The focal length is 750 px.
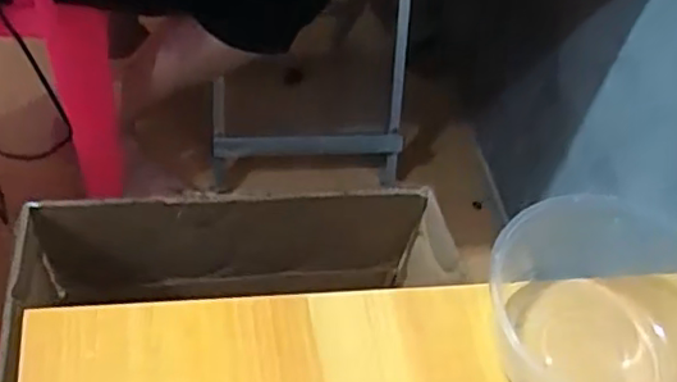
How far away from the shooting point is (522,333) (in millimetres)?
433

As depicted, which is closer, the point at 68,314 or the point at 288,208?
the point at 68,314

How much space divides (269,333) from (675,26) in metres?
0.587

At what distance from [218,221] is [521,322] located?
0.411 m

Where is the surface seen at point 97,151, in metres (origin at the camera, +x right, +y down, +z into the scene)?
(-0.337, -0.052, 1.054)

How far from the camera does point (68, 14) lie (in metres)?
0.845

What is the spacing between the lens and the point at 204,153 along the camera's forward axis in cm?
109.6

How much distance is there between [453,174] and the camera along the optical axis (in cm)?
127.7

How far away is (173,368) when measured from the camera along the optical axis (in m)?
0.392

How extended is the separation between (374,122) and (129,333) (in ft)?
3.105

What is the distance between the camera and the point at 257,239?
0.805 metres

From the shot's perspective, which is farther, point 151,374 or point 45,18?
point 45,18

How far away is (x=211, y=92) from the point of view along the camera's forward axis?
1.004 meters

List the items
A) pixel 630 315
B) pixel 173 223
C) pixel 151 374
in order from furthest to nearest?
1. pixel 173 223
2. pixel 630 315
3. pixel 151 374

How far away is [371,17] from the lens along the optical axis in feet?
4.148

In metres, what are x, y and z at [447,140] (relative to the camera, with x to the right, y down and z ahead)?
(0.179, -0.080, 1.265)

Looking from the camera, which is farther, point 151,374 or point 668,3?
point 668,3

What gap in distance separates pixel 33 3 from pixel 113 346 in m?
0.531

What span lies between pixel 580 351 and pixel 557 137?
739 millimetres

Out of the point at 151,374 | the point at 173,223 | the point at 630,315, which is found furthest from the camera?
the point at 173,223

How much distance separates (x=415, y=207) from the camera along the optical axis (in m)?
0.813

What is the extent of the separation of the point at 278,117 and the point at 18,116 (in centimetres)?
44.8

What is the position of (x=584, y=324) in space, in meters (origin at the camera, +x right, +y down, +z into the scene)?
(0.147, 0.081, 0.446)
